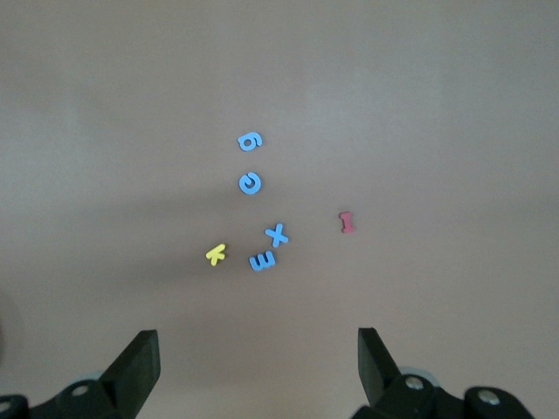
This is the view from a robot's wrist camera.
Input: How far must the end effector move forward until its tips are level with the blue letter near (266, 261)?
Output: 36.3 centimeters ahead.
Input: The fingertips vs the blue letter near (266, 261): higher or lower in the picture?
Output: In the picture, the fingertips appear lower than the blue letter near (266, 261).
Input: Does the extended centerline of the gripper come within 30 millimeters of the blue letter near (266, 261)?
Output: no
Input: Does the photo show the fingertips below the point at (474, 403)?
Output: No.
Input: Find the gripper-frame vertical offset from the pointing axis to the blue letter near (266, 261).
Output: Move 6.2 centimeters down.
